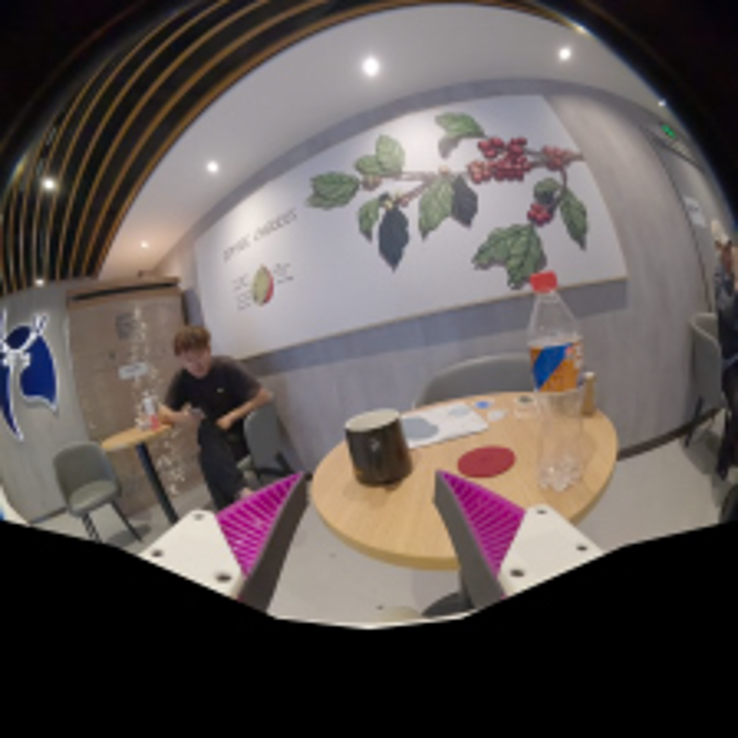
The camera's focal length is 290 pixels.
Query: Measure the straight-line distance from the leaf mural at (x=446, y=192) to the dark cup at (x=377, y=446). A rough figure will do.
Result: About 4 ft
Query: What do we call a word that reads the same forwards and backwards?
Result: A palindrome
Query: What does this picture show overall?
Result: It shows a gripper facing a round wooden café table with a cup and a bottle on it, with a seated person and a large plant picture on the wall behind.
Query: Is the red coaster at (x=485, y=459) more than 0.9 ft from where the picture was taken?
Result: Yep
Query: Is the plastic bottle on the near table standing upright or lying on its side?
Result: The bottle is standing upright.
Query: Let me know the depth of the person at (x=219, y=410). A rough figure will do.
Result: About 5 ft
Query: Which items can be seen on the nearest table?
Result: The nearest table holds a dark cup, a plastic bottle with a red cap, a red round coaster and some paper.
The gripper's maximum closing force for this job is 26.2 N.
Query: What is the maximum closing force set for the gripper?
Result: The maximum closing force is 26.2 N.
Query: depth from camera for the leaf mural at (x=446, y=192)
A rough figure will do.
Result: About 4 ft
